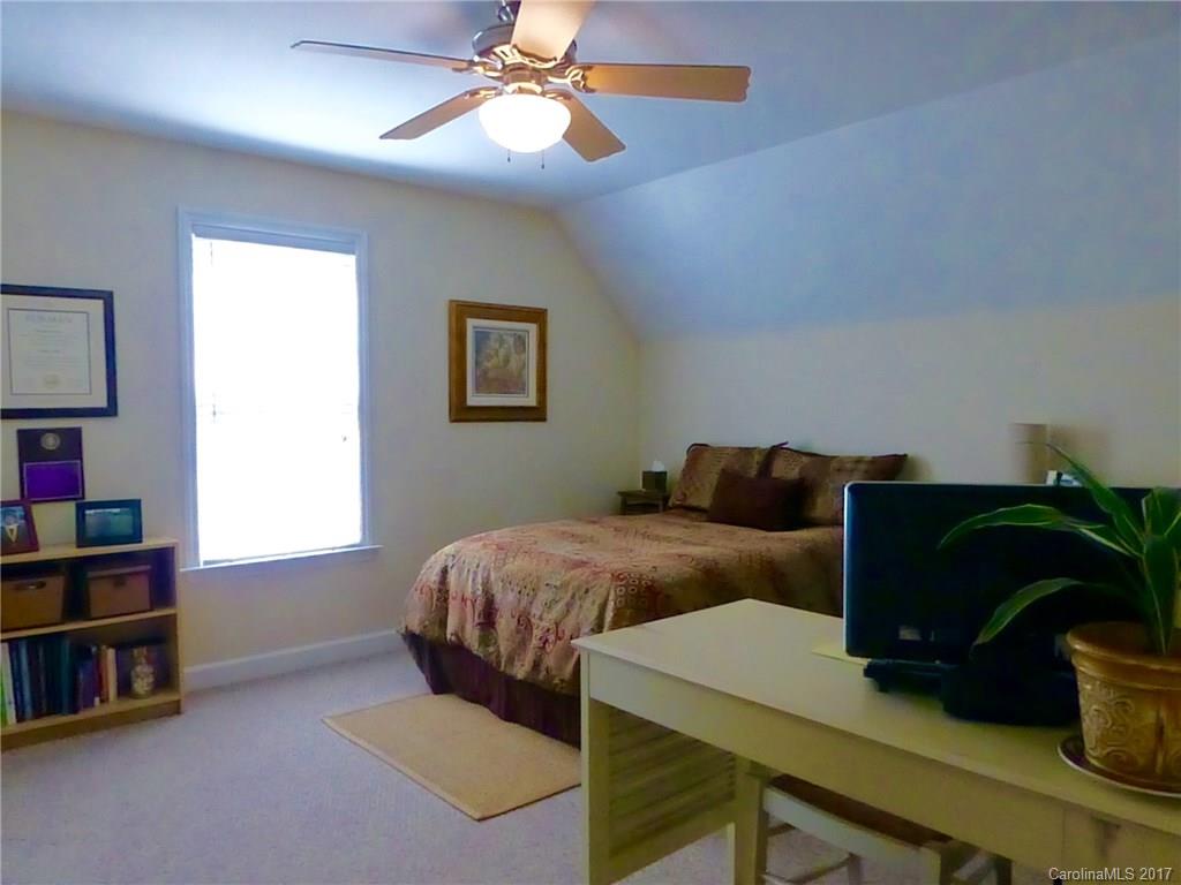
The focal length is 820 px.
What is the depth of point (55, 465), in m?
3.325
